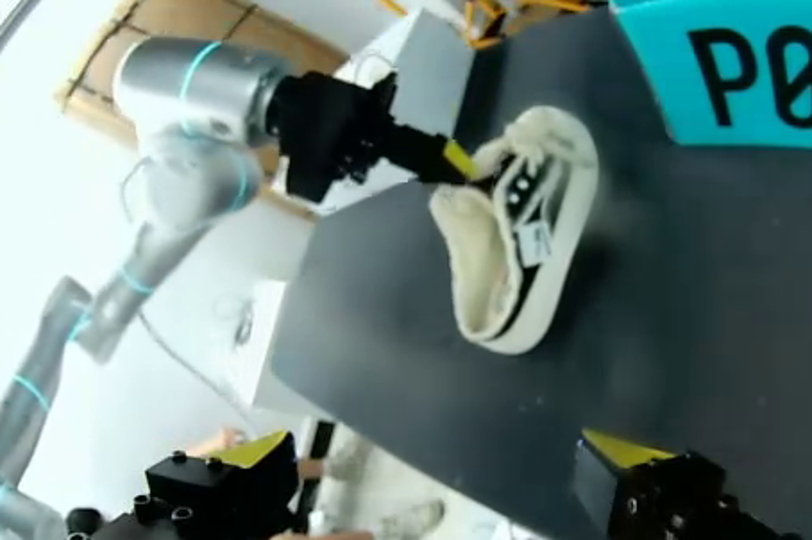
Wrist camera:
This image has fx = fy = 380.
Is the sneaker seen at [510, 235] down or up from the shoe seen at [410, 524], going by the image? up
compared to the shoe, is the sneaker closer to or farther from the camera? closer
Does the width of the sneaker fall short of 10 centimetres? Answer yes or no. no
